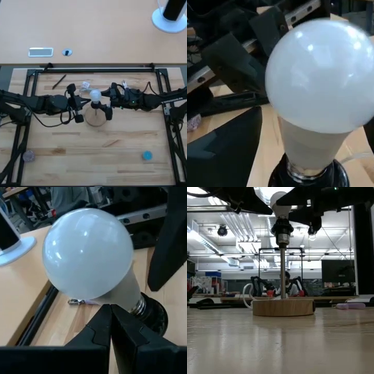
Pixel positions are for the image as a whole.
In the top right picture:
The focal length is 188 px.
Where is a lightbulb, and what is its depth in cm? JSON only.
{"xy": [326, 89], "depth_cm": 6.8}
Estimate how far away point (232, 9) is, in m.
0.155
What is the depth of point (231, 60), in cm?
14.1
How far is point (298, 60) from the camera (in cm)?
7.0
